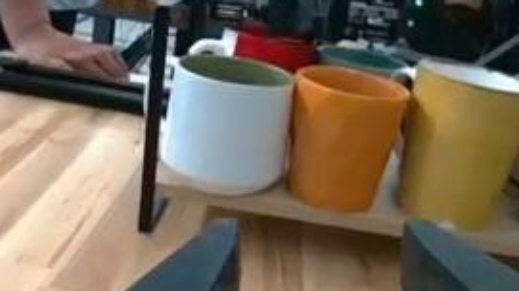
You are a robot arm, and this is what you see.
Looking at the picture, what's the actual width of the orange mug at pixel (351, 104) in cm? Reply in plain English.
The real-world width of the orange mug at pixel (351, 104) is close to 7.6cm.
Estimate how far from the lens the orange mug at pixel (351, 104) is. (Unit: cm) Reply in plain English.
The photo places the orange mug at pixel (351, 104) at a depth of 44.9cm.
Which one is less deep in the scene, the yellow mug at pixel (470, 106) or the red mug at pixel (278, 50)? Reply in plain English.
Of the red mug at pixel (278, 50) and the yellow mug at pixel (470, 106), the one nearer the lens is the yellow mug.
